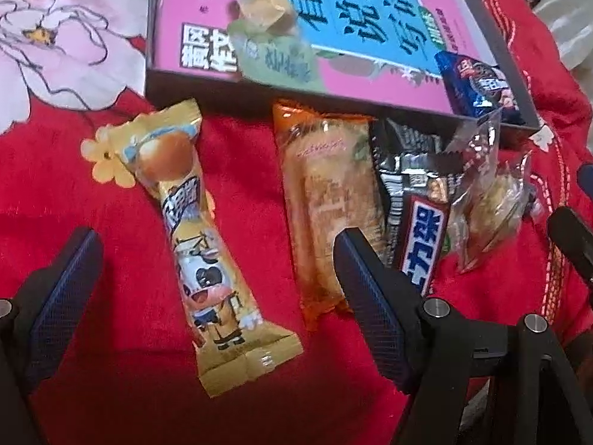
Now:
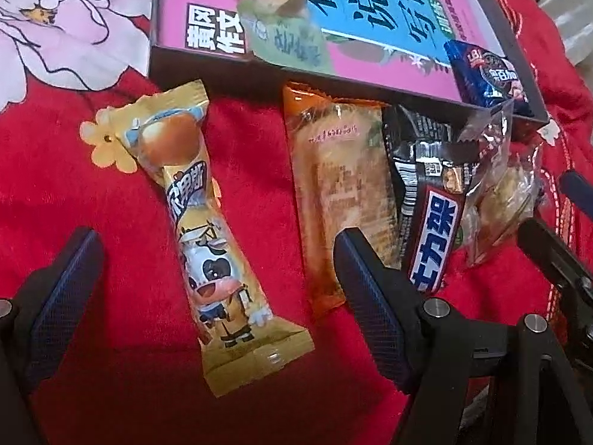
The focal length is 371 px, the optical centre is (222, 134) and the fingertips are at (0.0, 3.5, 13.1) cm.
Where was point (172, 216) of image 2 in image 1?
[167, 227]
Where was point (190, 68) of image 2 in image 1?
[184, 88]
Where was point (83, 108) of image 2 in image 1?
[84, 127]
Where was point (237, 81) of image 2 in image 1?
[229, 100]
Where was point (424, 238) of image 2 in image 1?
[411, 246]
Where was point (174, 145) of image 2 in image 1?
[170, 161]
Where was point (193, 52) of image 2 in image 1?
[187, 72]
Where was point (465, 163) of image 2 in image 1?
[450, 174]
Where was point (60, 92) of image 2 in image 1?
[62, 112]
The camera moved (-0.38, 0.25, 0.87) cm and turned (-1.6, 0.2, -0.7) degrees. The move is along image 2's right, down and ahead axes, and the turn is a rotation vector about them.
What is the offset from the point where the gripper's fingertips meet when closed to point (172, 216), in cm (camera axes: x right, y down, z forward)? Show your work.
In image 1: (167, 227)
Lens distortion: small
Without the rotation = (167, 227) rotated by (1.6, -0.2, 0.7) degrees = (165, 215)
Shift in x = 165 - 172 = -7 px, too small to triangulate
Estimated depth ≈ 12.0 cm
Right of the camera = (x - centre x) · depth / focal length = (172 - 222) · 12.0 / 371 = -1.6 cm
Down from the camera = (y - centre y) · depth / focal length = (216 - 134) · 12.0 / 371 = 2.7 cm
Offset = (right, down, depth) - fingertips = (-1.6, 2.7, 12.0) - (0.0, 3.5, 13.1) = (-1.6, -0.8, -1.1) cm
Between the fingers? maybe
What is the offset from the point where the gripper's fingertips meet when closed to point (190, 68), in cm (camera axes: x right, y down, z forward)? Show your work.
In image 1: (184, 88)
Lens distortion: small
Without the rotation = (184, 88) rotated by (1.6, -0.2, 0.7) degrees = (183, 77)
Shift in y = 77 - 68 = 9 px, too small to triangulate
Estimated depth ≈ 14.5 cm
Right of the camera = (x - centre x) · depth / focal length = (190 - 222) · 14.5 / 371 = -1.3 cm
Down from the camera = (y - centre y) · depth / focal length = (68 - 134) · 14.5 / 371 = -2.6 cm
Offset = (right, down, depth) - fingertips = (-1.3, -2.6, 14.5) - (0.0, 3.5, 13.1) = (-1.3, -6.1, 1.4) cm
Between the fingers? no
